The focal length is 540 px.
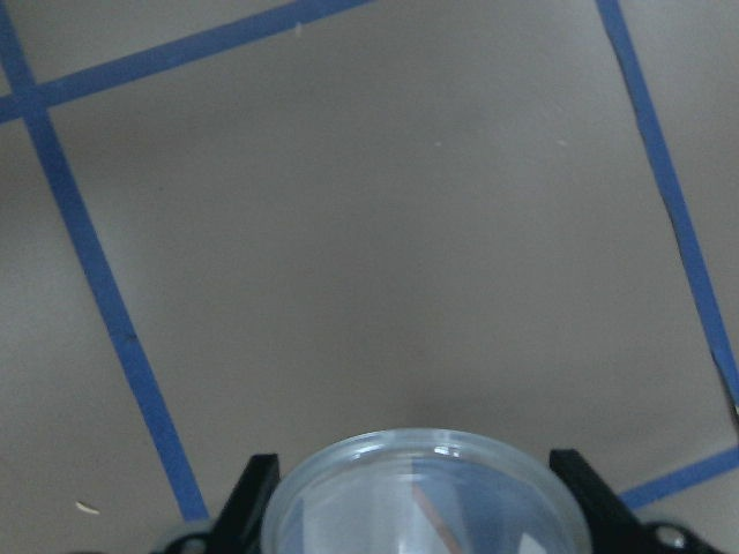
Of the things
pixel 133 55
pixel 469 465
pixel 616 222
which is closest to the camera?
pixel 469 465

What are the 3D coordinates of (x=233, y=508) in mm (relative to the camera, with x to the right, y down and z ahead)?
(-31, 52, 121)

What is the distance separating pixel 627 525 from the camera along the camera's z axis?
0.111m

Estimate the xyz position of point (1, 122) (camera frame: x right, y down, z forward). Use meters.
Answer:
(-0.145, -0.062, 0.210)

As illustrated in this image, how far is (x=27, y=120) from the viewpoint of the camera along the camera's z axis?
21.1 centimetres

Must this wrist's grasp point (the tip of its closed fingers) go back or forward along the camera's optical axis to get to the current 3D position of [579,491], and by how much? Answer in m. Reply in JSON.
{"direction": "back", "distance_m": 0.033}

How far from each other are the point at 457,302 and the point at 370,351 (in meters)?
0.043

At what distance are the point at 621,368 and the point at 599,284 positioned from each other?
0.129 ft

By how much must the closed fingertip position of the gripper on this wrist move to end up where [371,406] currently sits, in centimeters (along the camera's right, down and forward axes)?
(-1.2, -0.3, 6.8)

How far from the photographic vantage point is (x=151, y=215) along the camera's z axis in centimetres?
21.6

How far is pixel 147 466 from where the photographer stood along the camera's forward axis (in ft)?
0.720

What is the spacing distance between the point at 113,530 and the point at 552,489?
0.578 feet

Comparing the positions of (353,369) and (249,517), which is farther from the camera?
(353,369)

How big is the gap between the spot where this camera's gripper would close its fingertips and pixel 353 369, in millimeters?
72

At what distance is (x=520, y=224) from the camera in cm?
23.2

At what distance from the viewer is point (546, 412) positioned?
0.774ft

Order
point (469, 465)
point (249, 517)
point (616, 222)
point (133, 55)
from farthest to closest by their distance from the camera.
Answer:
point (616, 222)
point (133, 55)
point (469, 465)
point (249, 517)

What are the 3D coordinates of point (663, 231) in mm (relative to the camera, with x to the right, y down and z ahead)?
(130, -21, 238)

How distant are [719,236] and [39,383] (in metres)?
0.298

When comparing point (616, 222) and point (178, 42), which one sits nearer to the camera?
point (178, 42)

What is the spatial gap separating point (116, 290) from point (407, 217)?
12.2 centimetres

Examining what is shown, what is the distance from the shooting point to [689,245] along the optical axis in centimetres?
24.0

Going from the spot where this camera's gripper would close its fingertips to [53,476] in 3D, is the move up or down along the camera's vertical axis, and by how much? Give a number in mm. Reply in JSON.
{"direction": "down", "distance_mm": 22}

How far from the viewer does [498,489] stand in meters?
0.151

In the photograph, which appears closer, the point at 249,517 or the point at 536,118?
the point at 249,517

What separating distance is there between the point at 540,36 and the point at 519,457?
6.88 inches

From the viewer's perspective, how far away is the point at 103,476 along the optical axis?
8.58 inches
